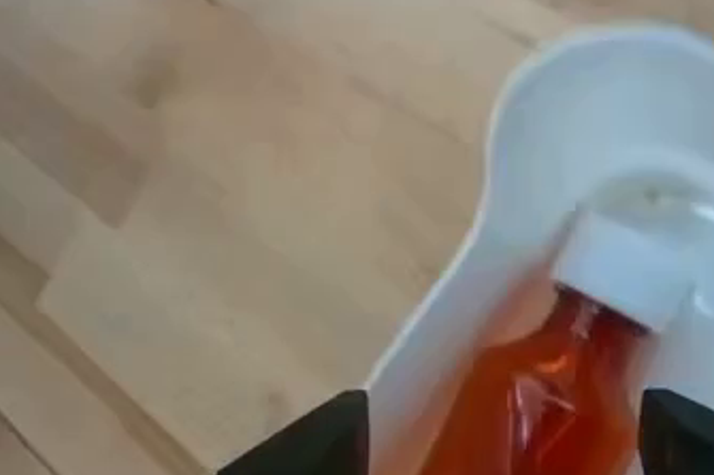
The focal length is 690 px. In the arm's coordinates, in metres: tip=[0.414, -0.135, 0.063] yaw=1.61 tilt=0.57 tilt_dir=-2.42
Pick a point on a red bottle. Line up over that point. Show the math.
Red bottle: pixel (514, 459)
Spot straight below the gripper: (574, 396)
Offset right in the picture ≈ -0.014 m
Offset up in the picture ≈ -0.014 m
Picture right, in the arm's axes = (cos(yaw), sin(yaw)) = (cos(1.61), sin(1.61)) = (-0.039, 0.999)
Picture up, in the arm's axes = (-sin(yaw), cos(yaw)) = (-0.999, -0.039)
Move = offset right * picture right + offset up * picture up = -0.014 * (-0.039, 0.999) + (-0.014) * (-0.999, -0.039) = (0.015, -0.013) m
New position = tip + move = (0.414, -0.135) + (0.015, -0.013) = (0.429, -0.148) m
Length of the move = sqrt(0.015^2 + (-0.013)^2) = 0.01985 m
Lined up already (within 0.02 m)? 0.01985 < 0.02, so yes
